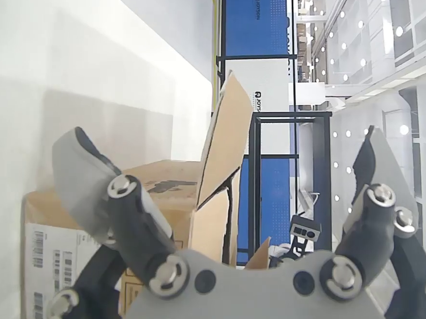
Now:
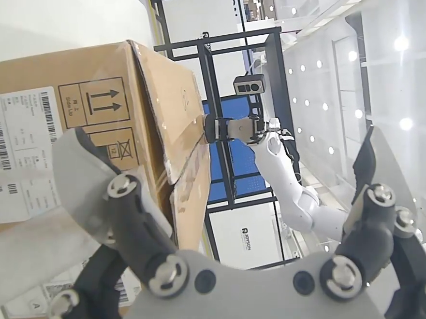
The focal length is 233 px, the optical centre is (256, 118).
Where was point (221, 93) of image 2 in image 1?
[262, 151]
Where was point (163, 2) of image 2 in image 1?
[226, 61]
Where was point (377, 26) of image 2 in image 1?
out of view
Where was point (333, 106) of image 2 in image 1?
hidden
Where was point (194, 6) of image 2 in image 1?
[252, 66]
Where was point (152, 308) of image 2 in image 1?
on the gripper
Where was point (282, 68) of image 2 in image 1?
[326, 151]
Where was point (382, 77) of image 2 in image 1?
out of view
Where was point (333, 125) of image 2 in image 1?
hidden
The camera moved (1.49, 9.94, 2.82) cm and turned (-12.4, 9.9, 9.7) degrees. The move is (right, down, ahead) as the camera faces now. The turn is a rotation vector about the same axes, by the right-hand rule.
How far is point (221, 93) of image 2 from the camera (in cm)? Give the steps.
Same point in image 1: (262, 151)
Lens distortion: small
With the camera's turn undone = (262, 151) rotated by (12.4, -9.9, -9.7) degrees = (223, 102)
Parallax in y = 102 - 93 = 9 px, too small to triangulate
Depth by eye ≈ 318.7 cm
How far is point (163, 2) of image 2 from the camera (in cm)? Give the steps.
Same point in image 1: (226, 61)
Lens distortion: small
With the camera's turn undone = (226, 61) rotated by (12.4, -9.9, -9.7) degrees = (164, 10)
Parallax in y = 10 - 2 = 8 px, too small to triangulate
Depth by eye ≈ 294.4 cm
